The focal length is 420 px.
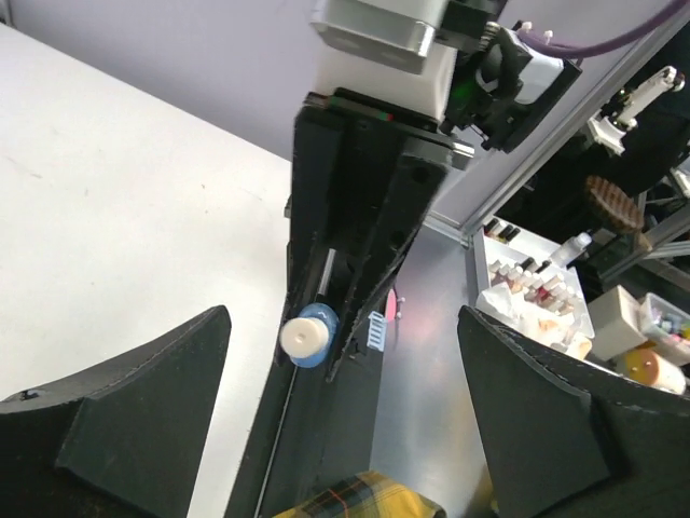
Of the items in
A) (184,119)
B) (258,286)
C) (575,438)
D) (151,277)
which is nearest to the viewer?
(575,438)

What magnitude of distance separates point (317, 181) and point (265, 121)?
72.8cm

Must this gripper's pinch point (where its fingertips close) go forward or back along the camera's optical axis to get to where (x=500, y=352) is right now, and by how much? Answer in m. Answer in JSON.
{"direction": "back", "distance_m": 0.041}

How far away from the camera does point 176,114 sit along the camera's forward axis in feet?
2.629

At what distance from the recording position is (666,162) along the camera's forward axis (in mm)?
1723

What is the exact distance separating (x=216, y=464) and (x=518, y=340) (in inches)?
18.99

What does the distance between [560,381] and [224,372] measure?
1.747ft

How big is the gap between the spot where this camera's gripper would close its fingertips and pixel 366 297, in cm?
6.3

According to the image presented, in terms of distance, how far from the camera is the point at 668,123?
5.458 ft

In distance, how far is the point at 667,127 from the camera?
1669 millimetres

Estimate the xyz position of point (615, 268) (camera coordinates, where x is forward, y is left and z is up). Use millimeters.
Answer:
(2500, -1599, -15)

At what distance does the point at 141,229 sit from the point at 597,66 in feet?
2.502

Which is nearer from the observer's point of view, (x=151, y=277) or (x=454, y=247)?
(x=151, y=277)

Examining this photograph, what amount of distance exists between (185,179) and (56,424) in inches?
28.28

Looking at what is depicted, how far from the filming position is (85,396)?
0.239 ft

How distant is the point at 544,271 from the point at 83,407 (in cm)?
96.3

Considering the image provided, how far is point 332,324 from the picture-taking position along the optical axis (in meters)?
0.212

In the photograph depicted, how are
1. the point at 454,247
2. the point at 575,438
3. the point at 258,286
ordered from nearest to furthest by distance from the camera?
the point at 575,438 → the point at 258,286 → the point at 454,247

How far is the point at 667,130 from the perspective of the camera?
167.0 cm

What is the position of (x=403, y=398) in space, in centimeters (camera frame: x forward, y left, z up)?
(65.3, -8.8, -20.5)

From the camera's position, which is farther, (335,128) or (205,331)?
(335,128)

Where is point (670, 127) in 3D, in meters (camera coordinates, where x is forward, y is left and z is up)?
(1.665, -1.287, 0.548)

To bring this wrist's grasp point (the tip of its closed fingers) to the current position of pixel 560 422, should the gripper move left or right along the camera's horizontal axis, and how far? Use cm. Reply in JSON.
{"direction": "right", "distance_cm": 4.2}

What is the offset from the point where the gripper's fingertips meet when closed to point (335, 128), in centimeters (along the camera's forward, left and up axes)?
(3.4, 0.3, 7.6)

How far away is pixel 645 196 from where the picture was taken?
1915 millimetres

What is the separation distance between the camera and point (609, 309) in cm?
220.1
